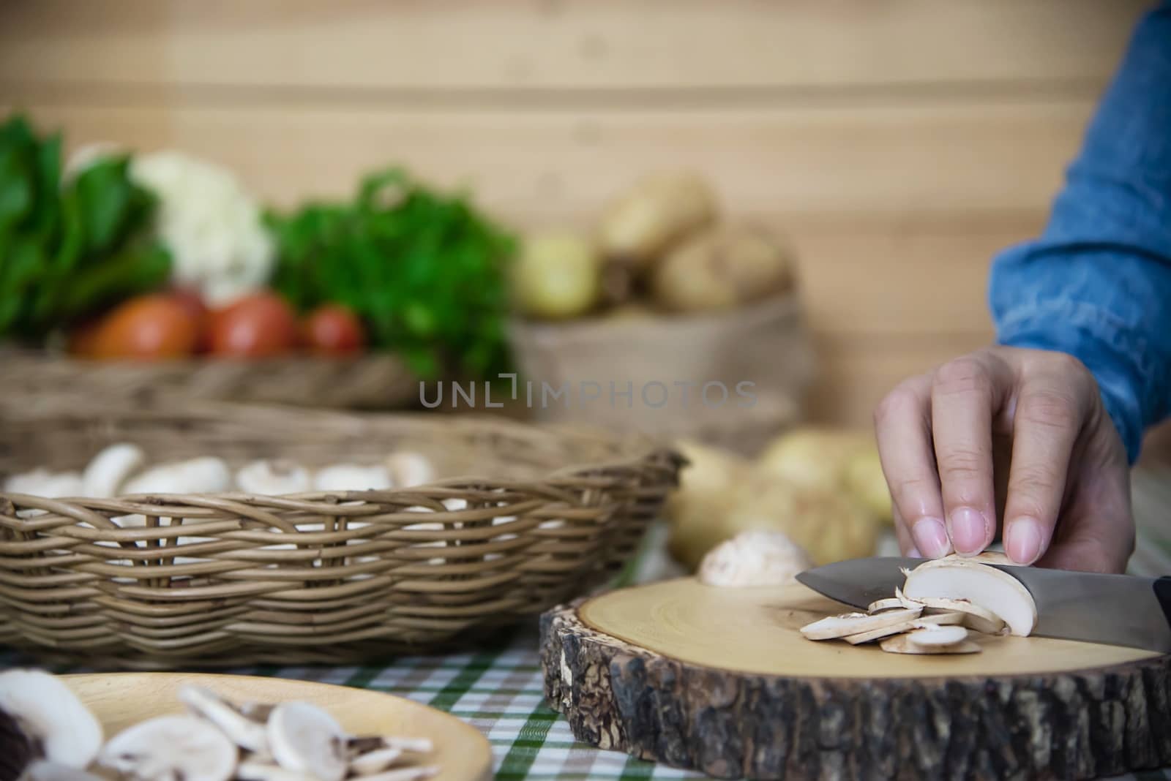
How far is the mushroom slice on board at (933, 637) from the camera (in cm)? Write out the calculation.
Opposite edges: (906, 636), (968, 636)
Real span ≈ 3.1 cm
Span in pixels = 968 - 906 = 62 px
Focal length ≈ 1000 px
Depth = focal length × real span / span in pixels = 1000 × 3.1 / 62 = 50.0 cm
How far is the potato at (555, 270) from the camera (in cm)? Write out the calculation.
Opposite edges: (510, 275), (600, 275)
Real span ≈ 13.9 cm
Span in pixels = 600 - 510 = 90 px
Depth = focal length × real span / span in pixels = 1000 × 13.9 / 90 = 154.4 cm
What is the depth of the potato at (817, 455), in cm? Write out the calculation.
Opposite edges: (763, 449), (878, 462)
Real span ≈ 14.6 cm
Span in pixels = √((878 - 763)² + (462 - 449)²) = 116 px
Depth = focal length × real span / span in pixels = 1000 × 14.6 / 116 = 125.9 cm
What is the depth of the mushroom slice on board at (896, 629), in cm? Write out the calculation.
Opposite edges: (842, 639), (963, 616)
Real span ≈ 6.5 cm
Span in pixels = √((963 - 842)² + (639 - 616)²) = 123 px
Depth = focal length × real span / span in pixels = 1000 × 6.5 / 123 = 52.8 cm
